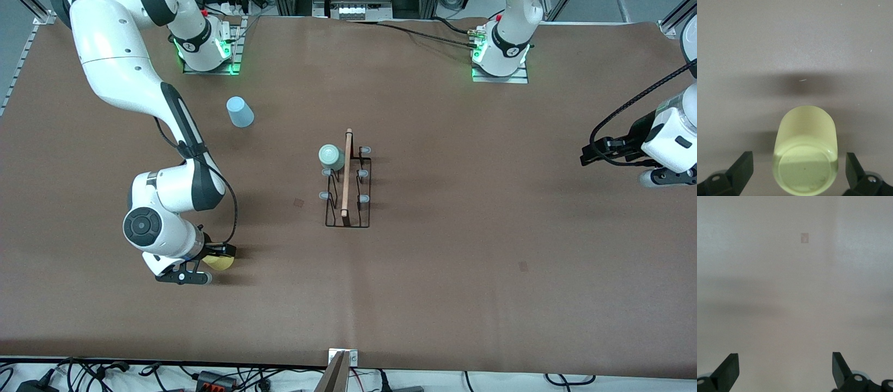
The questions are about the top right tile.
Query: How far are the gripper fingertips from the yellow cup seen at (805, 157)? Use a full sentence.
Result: The yellow cup seen at (805, 157) sits 1.6in from the gripper's fingertips.
